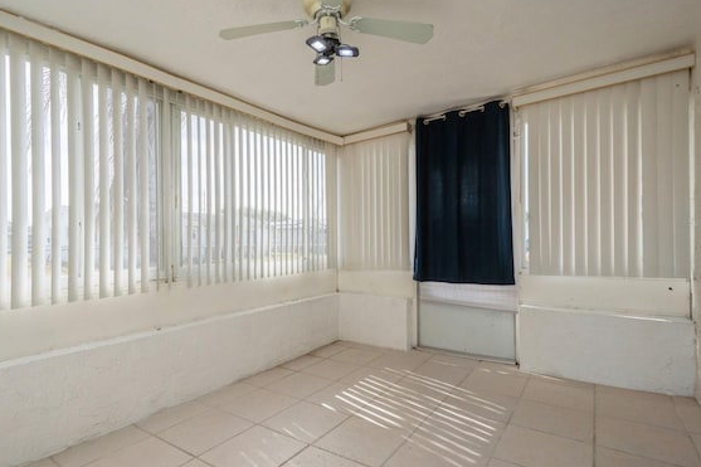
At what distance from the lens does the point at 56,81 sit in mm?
2131

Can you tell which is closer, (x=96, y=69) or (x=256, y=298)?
(x=96, y=69)

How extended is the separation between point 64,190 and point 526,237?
12.4ft

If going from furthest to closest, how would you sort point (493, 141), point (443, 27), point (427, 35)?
point (493, 141)
point (443, 27)
point (427, 35)

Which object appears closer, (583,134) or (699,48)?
(699,48)

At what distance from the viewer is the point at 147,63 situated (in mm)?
2522

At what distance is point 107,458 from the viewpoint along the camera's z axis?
2.05 metres

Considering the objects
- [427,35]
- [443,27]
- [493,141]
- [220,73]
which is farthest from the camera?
[493,141]

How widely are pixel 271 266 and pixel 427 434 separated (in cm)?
213

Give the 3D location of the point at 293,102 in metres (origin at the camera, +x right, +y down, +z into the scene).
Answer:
(-0.57, -1.29, 3.37)

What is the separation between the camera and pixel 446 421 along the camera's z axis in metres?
2.55

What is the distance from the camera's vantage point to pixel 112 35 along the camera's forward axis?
2.16 meters

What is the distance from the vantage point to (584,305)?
10.5 ft

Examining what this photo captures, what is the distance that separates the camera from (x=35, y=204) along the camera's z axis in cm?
206

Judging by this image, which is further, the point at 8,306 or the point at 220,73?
the point at 220,73

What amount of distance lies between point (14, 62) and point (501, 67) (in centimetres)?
335

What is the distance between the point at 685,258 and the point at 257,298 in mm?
3594

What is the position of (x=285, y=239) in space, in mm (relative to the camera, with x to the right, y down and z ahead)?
(-743, 64, 3876)

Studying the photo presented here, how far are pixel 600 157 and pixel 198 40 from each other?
3301 mm

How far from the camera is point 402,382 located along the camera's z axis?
10.6 ft

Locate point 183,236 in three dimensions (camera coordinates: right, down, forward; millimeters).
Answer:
(-1414, 17, 2868)

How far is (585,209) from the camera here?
10.3 ft

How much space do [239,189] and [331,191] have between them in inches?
59.1
